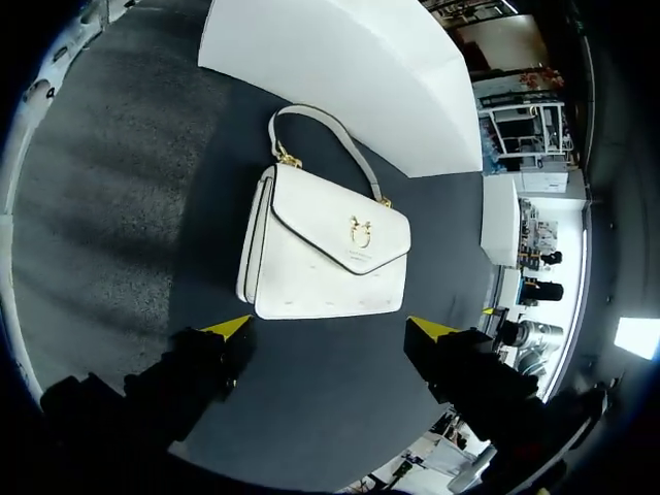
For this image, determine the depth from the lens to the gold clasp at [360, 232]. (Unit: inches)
8.7 in
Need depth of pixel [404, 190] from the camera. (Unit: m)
0.371 m
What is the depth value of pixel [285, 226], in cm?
17.5 cm
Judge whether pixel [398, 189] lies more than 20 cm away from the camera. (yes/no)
yes
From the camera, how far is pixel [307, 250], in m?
0.190 m
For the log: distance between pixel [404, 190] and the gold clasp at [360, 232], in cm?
20.2 cm
